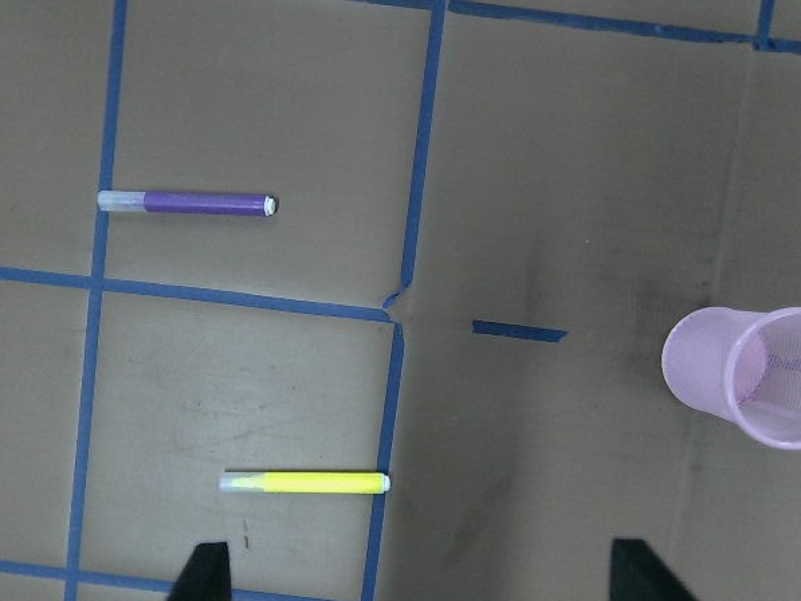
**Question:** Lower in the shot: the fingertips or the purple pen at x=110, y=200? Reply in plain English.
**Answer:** In the shot, the fingertips appear lower than the purple pen at x=110, y=200.

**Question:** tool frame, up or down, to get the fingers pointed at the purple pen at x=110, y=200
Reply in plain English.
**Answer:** In the tool frame, pointing straight at the purple pen at x=110, y=200 requires the gripper to move up.

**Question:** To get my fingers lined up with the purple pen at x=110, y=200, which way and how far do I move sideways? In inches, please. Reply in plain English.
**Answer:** The sideways correction needed to align the end effector with the purple pen at x=110, y=200 is 8.4 inches to the left.

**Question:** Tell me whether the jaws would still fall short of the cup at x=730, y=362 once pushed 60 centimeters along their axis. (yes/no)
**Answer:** no

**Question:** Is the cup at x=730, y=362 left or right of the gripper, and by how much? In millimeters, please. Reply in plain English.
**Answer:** Lining my fingers up with the cup at x=730, y=362 takes a sideways move of 210 millimeters to the right.

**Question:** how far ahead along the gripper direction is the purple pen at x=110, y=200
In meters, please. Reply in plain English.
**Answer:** Along the gripper's pointing direction, the purple pen at x=110, y=200 lies ahead of the fingertips by 0.325 meters.

